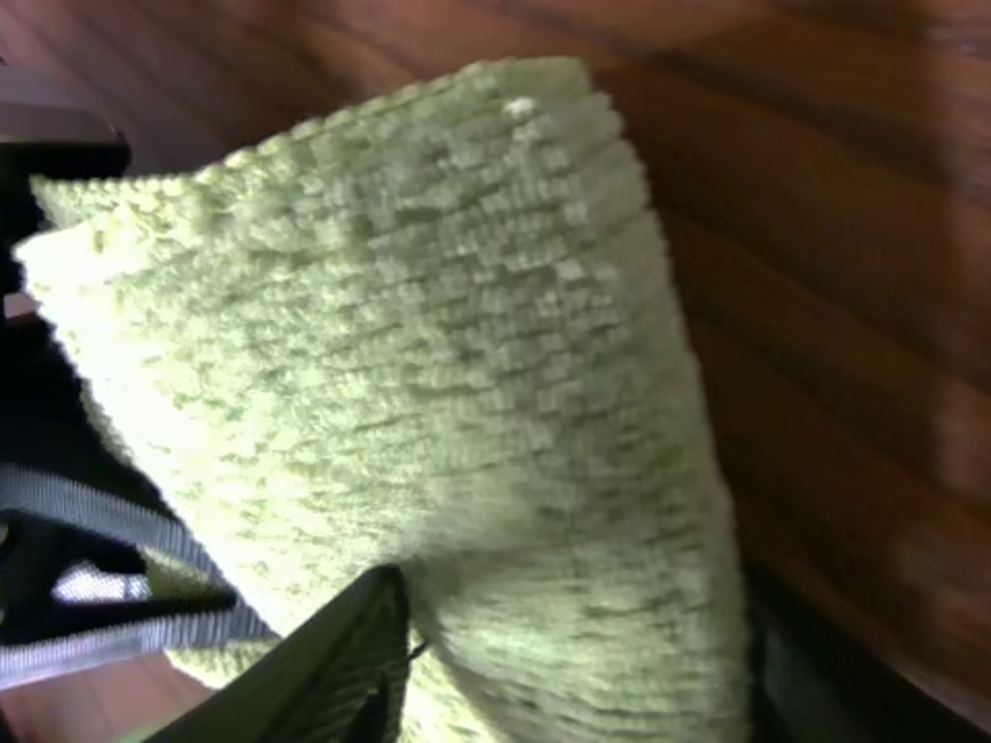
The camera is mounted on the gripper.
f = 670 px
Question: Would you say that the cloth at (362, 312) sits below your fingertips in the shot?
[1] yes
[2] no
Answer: [2] no

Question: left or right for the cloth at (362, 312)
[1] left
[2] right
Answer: [1] left

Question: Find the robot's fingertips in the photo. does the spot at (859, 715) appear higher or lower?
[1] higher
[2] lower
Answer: [2] lower

